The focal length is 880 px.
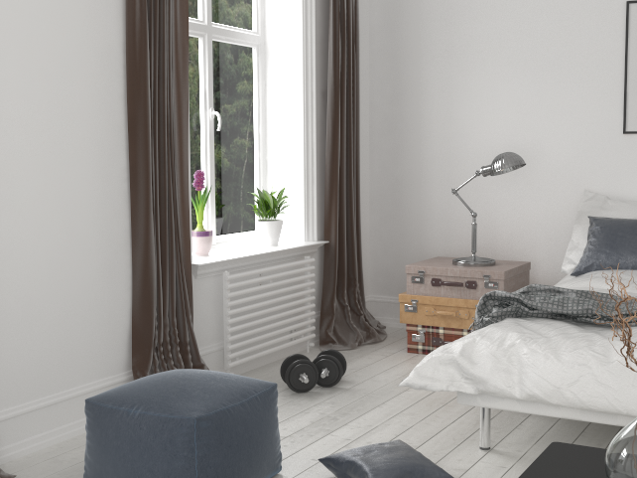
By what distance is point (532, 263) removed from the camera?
5743 mm

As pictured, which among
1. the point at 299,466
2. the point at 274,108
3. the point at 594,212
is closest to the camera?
the point at 299,466

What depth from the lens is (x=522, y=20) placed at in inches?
222

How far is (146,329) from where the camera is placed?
14.0ft

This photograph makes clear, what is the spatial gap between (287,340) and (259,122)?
1404 millimetres

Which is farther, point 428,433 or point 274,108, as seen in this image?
point 274,108

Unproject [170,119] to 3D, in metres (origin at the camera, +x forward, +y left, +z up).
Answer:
(4.36, 0.72, 0.58)

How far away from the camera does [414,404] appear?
14.3 feet

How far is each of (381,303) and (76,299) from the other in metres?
2.81

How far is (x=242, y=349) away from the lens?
16.6 ft

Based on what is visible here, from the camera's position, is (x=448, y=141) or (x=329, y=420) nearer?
(x=329, y=420)

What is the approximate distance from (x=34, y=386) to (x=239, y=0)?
9.12 feet

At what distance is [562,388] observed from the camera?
3303 mm

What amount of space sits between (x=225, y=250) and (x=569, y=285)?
77.4 inches

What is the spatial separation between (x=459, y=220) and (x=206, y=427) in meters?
3.33

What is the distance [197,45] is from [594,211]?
101 inches

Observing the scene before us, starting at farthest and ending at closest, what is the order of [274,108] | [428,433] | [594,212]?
[274,108], [594,212], [428,433]

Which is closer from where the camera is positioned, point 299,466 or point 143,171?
point 299,466

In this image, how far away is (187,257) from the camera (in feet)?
14.7

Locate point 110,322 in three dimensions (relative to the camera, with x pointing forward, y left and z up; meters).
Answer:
(4.18, 0.96, -0.39)

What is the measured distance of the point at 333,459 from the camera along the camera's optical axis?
334cm

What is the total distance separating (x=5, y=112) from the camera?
143 inches

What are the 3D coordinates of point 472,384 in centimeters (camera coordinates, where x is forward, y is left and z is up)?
(353, -62, -59)
